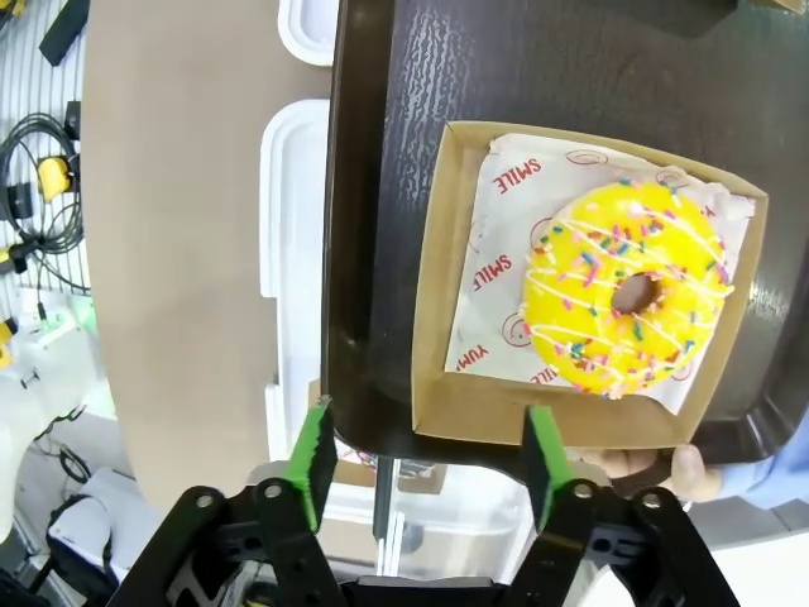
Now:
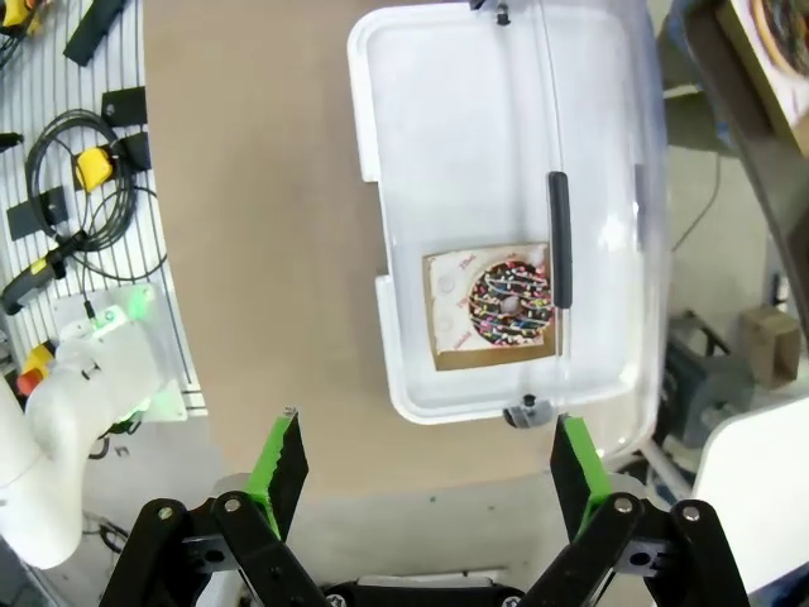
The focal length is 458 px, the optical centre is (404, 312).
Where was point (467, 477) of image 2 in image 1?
[344, 553]
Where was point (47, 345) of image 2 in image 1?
[9, 324]
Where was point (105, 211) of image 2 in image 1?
[63, 219]
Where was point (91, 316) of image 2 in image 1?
[43, 318]
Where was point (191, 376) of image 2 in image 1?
hidden
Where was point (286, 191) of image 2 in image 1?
[195, 277]
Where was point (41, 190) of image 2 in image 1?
[10, 182]
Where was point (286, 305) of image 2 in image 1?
[190, 379]
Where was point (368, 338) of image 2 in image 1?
[261, 426]
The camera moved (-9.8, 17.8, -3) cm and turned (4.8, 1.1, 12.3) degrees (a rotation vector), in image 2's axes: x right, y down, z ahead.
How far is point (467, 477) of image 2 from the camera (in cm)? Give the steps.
Match in image 1: (344, 553)
Lens distortion: too large to triangulate
Estimated depth ≈ 57.8 cm
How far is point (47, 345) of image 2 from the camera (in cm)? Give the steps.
Match in image 1: (9, 324)
Lens distortion: too large to triangulate
Estimated depth ≈ 65.4 cm
